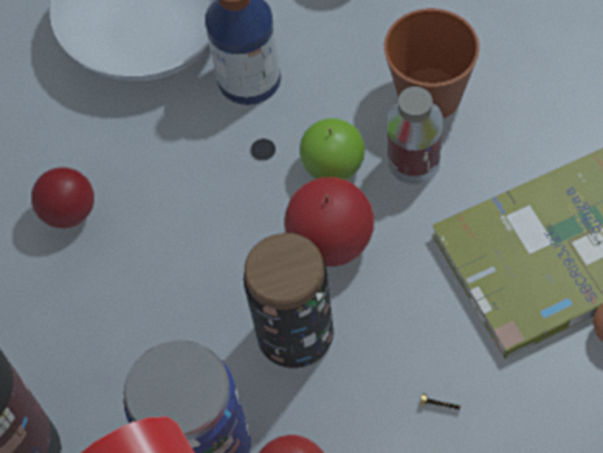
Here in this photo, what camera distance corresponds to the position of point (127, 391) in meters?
0.986

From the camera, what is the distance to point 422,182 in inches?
47.90

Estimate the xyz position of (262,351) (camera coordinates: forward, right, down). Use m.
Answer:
(1.134, -0.034, 0.109)

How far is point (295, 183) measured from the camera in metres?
1.228

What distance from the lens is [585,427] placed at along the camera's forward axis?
3.583 feet

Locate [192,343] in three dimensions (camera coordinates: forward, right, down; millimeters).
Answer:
(1001, -83, 90)

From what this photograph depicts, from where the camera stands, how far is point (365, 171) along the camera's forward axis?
1229 millimetres

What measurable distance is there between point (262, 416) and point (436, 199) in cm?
26.5

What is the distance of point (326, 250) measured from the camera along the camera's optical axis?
113.1 cm

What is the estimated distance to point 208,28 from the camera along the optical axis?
1.196m

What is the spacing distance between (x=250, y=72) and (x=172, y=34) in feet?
0.427

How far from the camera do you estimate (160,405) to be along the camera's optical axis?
3.209ft

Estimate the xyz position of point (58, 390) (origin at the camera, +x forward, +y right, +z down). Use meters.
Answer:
(1.145, -0.211, 0.143)

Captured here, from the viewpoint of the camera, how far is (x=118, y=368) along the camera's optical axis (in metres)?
1.150
